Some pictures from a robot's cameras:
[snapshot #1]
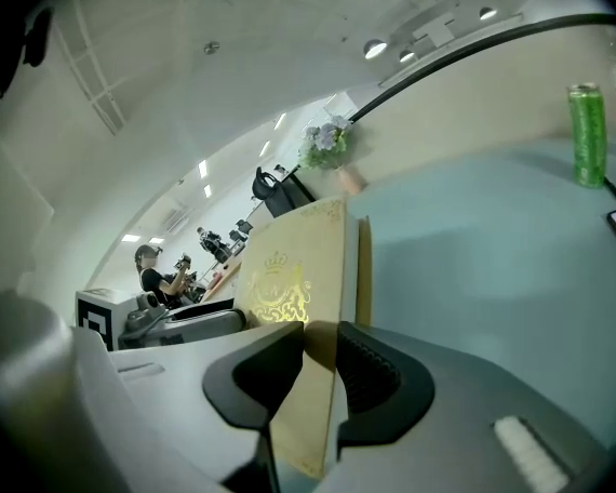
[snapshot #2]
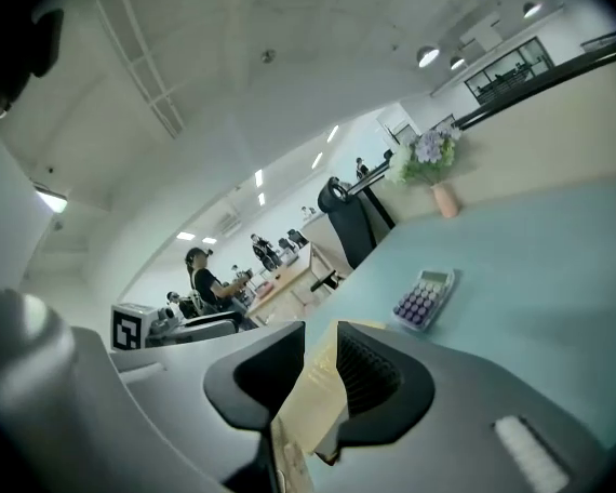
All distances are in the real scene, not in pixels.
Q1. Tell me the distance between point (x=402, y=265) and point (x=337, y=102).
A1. 343.9 cm

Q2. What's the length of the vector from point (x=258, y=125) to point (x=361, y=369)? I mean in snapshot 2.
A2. 300.5 cm

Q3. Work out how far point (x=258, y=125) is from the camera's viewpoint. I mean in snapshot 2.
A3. 219.1 cm

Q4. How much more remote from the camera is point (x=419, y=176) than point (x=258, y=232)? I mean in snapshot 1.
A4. 21.6 cm

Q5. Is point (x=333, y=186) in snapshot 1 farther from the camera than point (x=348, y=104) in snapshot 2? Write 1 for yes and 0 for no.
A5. 0

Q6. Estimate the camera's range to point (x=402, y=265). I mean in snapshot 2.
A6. 47.3 cm

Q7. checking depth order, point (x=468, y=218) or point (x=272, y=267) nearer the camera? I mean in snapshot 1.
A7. point (x=272, y=267)

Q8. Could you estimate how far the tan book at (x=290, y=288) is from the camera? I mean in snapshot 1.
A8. 12.8 cm

